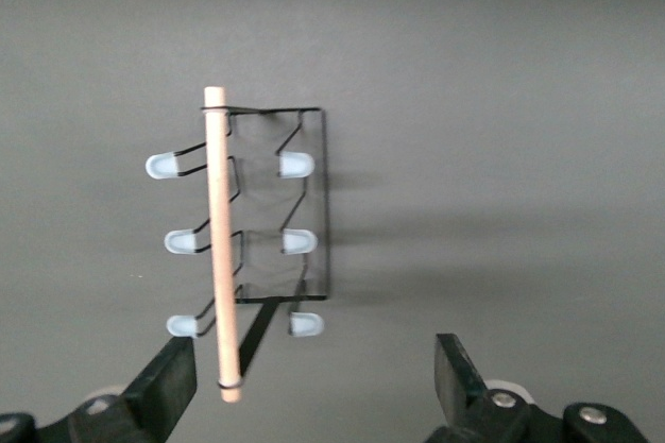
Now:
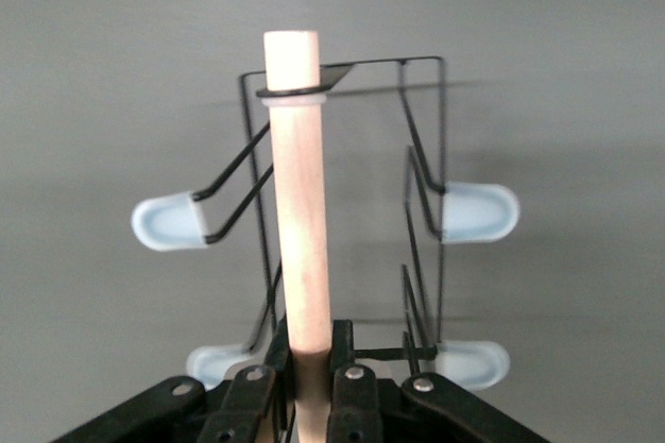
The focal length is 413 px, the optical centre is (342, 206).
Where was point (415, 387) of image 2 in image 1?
on the gripper
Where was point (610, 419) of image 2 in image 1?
out of view
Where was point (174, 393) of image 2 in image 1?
on the gripper
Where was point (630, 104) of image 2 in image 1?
out of view
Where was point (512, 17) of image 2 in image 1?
[662, 60]
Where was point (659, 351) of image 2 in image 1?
out of view
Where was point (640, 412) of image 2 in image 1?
out of view
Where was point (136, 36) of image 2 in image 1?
[355, 65]
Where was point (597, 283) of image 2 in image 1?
out of view
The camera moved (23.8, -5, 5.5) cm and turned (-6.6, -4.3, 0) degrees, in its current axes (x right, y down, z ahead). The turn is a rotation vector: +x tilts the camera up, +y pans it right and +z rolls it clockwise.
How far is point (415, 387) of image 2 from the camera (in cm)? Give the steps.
Same point in image 1: it moves with the camera, so can't triangulate
Estimated depth ≈ 10.9 cm
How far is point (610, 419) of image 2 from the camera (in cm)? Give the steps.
Same point in image 1: out of view, so can't triangulate
Estimated depth ≈ 44.5 cm
